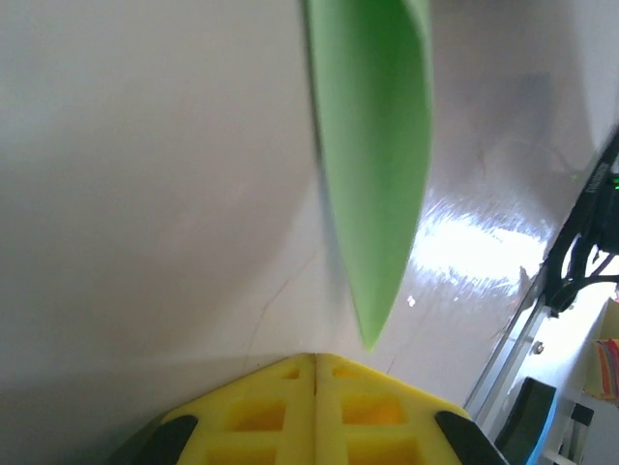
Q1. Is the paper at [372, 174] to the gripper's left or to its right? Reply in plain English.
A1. Easy: right.

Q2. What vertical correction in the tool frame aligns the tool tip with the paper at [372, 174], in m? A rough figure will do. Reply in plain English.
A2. That's 0.05 meters up, gripper frame.

